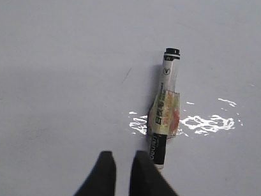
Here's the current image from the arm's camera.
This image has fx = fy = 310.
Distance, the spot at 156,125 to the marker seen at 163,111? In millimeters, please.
14 millimetres

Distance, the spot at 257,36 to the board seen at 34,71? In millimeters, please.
225 millimetres

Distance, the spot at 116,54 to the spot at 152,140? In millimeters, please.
91 millimetres

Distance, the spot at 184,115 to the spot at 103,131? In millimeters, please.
82 millimetres

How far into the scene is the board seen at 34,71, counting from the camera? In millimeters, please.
304 millimetres

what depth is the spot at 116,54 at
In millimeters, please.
310 millimetres

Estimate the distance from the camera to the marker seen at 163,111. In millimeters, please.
286 millimetres

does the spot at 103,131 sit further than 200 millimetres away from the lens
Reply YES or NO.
YES

